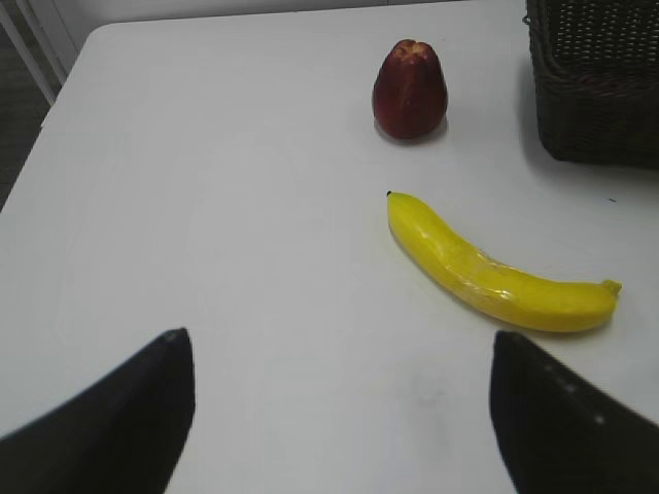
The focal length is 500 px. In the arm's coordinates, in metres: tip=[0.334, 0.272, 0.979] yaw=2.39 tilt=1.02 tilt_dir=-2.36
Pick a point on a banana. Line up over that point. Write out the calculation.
Banana: pixel (484, 273)
Going straight down, the gripper lands: below the image
Gap right in the image ≈ 0.117 m
Gap up in the image ≈ 0.155 m
Image right, in the arm's axes = (cos(yaw), sin(yaw)) = (cos(2.39), sin(2.39)) = (-0.731, 0.683)
Image up, in the arm's axes = (-sin(yaw), cos(yaw)) = (-0.683, -0.731)
Move = gap right · image right + gap up · image up = 0.117 · (-0.731, 0.683) + 0.155 · (-0.683, -0.731) = (-0.191, -0.033) m
New position = tip + move = (0.334, 0.272) + (-0.191, -0.033) = (0.143, 0.239) m
Length of the move = √((-0.191)² + (-0.033)²) = 0.194 m
Lined up already (within 0.02 m)? 0.194 ≥ 0.02, so no
